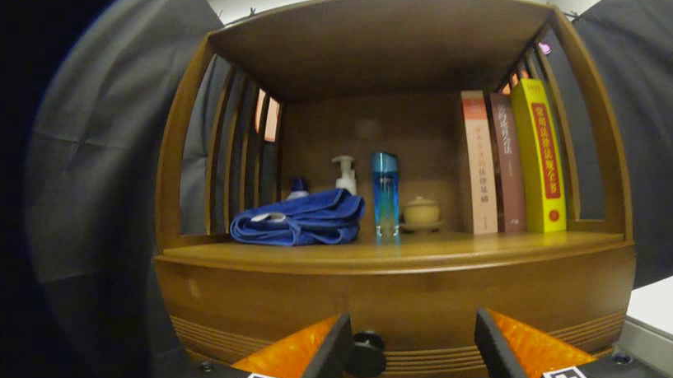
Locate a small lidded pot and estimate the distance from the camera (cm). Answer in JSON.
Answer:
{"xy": [422, 213], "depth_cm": 49.7}

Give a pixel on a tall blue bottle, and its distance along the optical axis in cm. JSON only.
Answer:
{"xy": [384, 190], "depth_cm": 54.8}

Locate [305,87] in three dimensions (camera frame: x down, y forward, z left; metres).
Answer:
(-0.279, 0.615, 0.089)

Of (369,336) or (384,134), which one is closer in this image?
(369,336)

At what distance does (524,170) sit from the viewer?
0.360 meters

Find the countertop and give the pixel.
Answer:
(451, 245)

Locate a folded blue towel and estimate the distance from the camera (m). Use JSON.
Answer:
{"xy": [298, 220], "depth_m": 0.378}

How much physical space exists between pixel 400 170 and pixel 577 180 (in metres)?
0.386

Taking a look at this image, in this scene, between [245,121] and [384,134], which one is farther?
[384,134]

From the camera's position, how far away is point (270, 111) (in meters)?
0.648

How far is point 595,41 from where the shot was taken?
0.771 metres

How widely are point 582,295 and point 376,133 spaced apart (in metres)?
0.560

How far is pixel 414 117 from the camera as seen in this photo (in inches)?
24.16

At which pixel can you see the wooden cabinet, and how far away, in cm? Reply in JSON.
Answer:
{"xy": [401, 290], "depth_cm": 22.1}

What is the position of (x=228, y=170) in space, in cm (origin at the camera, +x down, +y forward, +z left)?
(-4.3, 47.5, 20.4)

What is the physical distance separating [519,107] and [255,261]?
0.465 metres

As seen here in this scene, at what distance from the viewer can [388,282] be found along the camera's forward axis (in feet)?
0.736

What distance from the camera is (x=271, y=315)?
0.254 metres

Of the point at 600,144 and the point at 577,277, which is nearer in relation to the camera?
the point at 577,277

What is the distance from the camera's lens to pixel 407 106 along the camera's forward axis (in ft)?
2.039

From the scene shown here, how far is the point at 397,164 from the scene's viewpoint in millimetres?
609

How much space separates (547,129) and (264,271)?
439 mm

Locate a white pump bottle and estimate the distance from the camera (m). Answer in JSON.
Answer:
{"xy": [344, 174], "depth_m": 0.598}
